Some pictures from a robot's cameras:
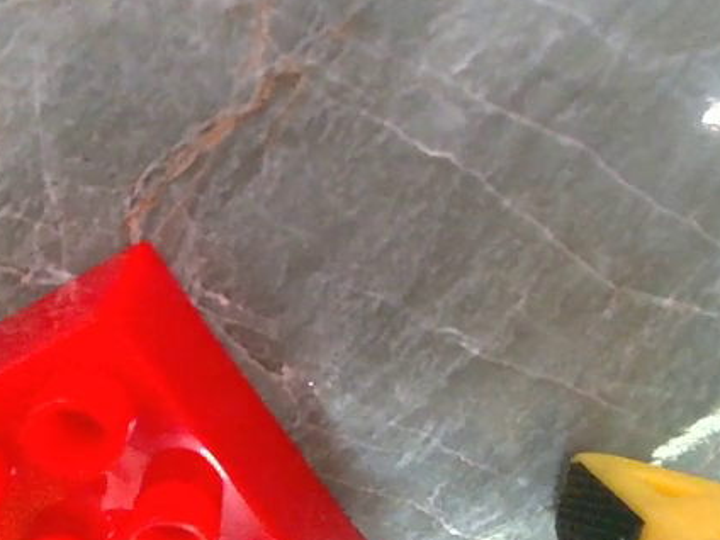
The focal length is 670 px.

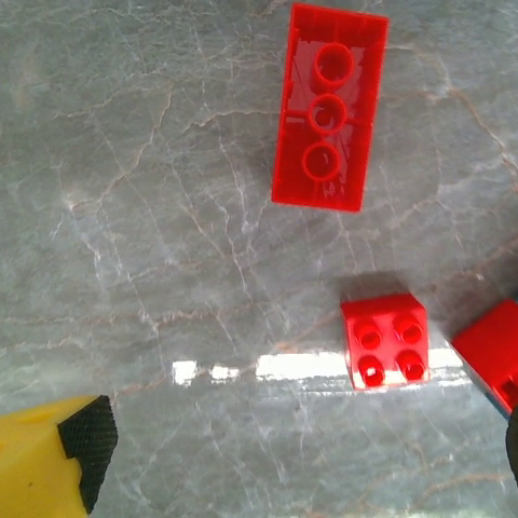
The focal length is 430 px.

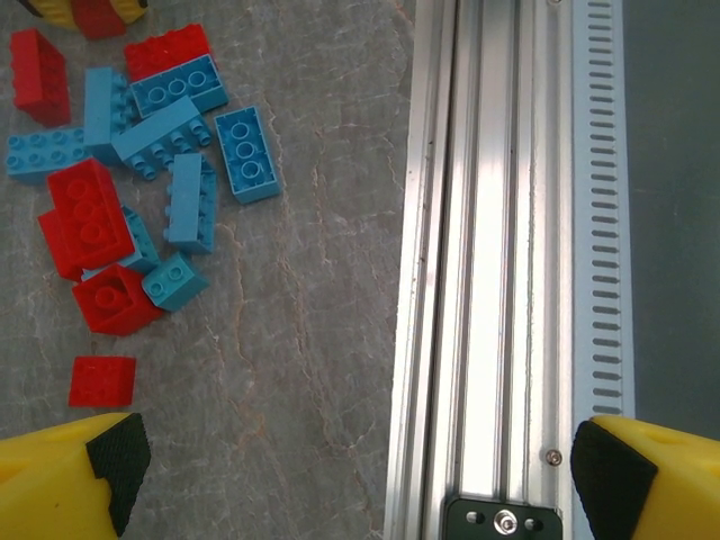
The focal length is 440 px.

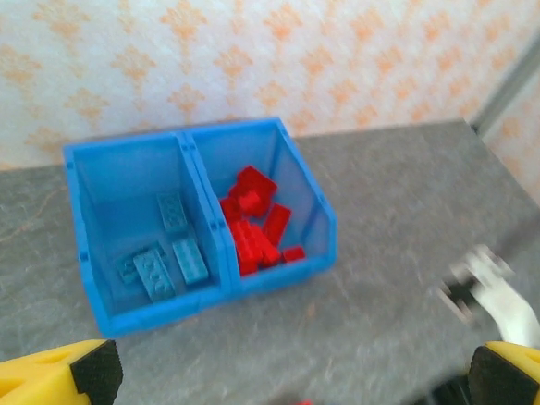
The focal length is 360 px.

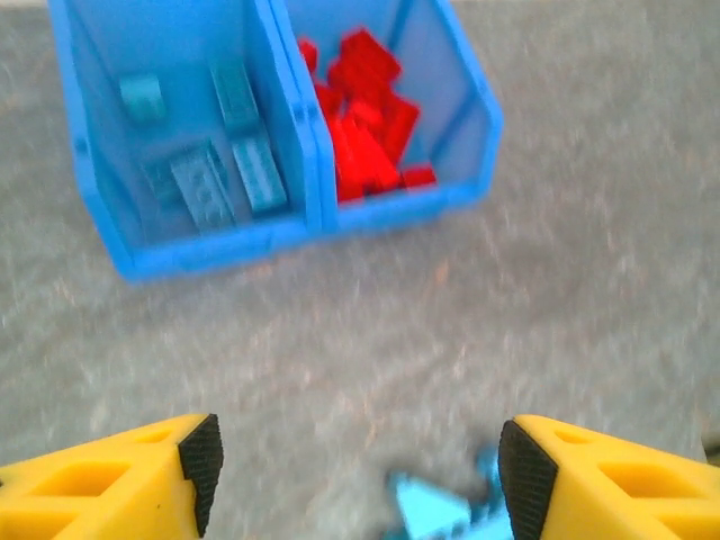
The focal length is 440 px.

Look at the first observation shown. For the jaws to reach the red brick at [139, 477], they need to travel 1.5 cm to the left, 2.0 cm up and 1.8 cm back.
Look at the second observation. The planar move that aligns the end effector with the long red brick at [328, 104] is 0.5 cm to the right and 5.7 cm up.
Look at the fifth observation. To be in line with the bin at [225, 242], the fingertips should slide 10.0 cm to the left.
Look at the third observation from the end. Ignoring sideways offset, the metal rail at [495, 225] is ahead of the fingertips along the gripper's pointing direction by 23.5 cm.
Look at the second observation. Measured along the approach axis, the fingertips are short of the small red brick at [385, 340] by 6.7 cm.
